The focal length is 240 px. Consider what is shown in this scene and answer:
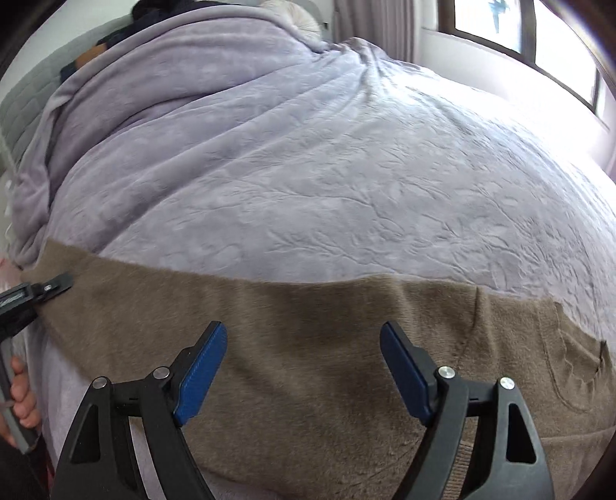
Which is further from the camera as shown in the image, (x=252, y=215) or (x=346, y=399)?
(x=252, y=215)

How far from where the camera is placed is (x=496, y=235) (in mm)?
184

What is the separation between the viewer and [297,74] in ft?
1.447

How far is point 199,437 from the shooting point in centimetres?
9.9

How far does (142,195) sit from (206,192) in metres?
0.090

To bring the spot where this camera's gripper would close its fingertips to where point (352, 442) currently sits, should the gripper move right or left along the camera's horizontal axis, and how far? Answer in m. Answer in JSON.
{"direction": "right", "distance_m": 0.026}

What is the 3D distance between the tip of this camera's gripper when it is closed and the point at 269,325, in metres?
0.027

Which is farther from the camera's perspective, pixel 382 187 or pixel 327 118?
pixel 327 118

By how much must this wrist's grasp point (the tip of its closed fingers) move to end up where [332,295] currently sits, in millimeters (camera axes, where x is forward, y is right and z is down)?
(6, 17, -17)

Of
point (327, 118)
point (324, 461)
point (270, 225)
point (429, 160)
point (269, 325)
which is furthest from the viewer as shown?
point (327, 118)

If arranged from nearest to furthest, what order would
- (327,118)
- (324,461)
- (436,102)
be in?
(324,461) < (327,118) < (436,102)

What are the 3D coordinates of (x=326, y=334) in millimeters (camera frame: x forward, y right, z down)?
(129, 14, 40)

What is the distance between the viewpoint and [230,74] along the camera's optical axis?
365 mm

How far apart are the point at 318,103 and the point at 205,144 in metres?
0.261

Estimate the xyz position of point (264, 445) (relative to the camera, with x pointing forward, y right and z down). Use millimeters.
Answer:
(97, -20, 97)

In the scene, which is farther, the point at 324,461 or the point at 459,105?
the point at 459,105

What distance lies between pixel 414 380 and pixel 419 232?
0.523ft

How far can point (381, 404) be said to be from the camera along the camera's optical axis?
0.103 metres

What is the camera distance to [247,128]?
0.325m

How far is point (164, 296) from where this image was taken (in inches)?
6.61

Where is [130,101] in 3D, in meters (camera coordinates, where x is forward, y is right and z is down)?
(0.263, -0.307, -0.289)

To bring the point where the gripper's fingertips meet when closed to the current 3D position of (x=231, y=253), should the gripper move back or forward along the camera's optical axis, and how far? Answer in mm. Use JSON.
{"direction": "forward", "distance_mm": 65}

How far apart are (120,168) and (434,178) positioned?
1.376 feet

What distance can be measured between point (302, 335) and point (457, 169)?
304 mm

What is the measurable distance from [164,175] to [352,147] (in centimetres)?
25.7

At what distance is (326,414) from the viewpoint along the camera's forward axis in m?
0.107

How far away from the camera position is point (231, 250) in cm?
19.6
